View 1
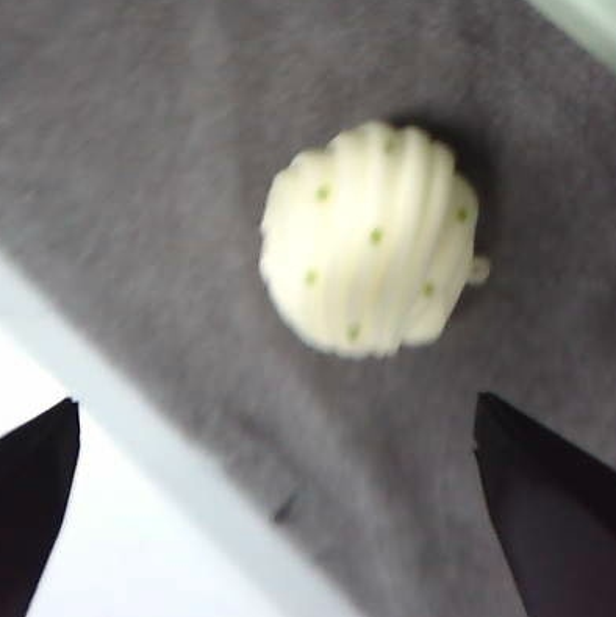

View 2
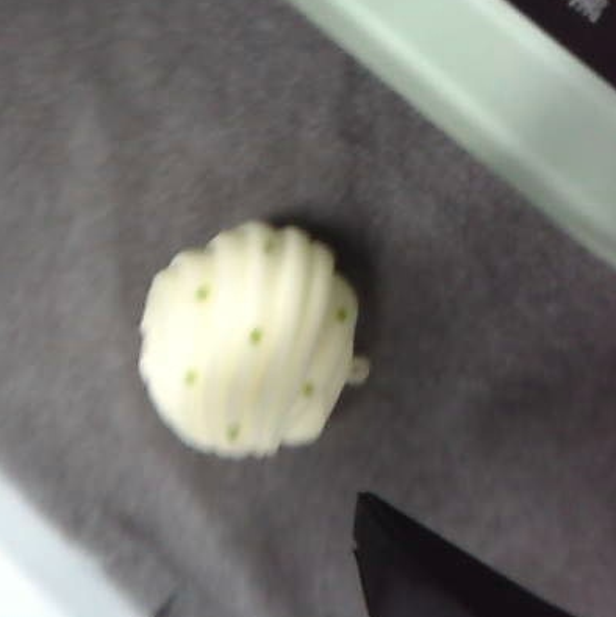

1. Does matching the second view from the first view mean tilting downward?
no
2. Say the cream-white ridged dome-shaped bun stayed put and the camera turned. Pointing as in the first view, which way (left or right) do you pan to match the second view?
right
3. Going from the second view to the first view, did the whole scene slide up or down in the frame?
up
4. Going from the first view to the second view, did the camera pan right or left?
right
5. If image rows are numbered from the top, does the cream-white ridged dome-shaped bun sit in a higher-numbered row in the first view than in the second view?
no
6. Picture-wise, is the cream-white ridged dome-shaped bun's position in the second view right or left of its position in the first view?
left
